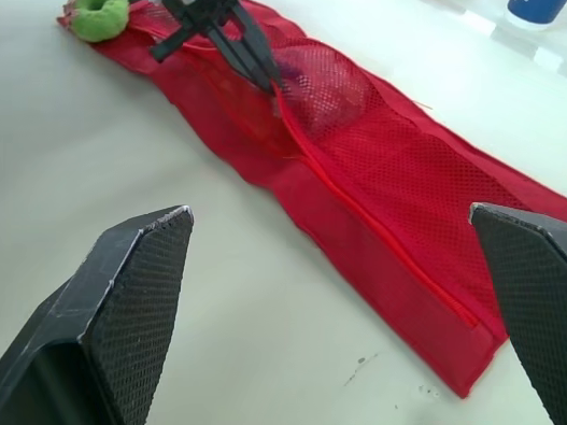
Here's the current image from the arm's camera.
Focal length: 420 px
Input: Distance, the surface at (417, 98) to the surface at (530, 174)? (Unit: inches) Round it. Reply in plain English.
Output: approx 5 inches
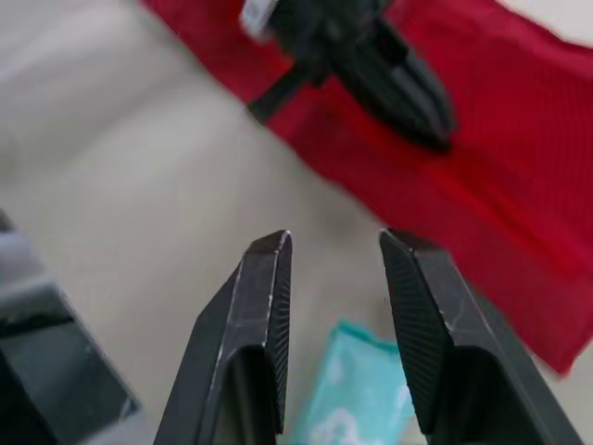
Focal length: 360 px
Input: Distance, the teal packet seen at (357, 399) to the surface at (277, 258)? (Unit: inches) Round it. Reply in plain English.
Output: approx 5 inches
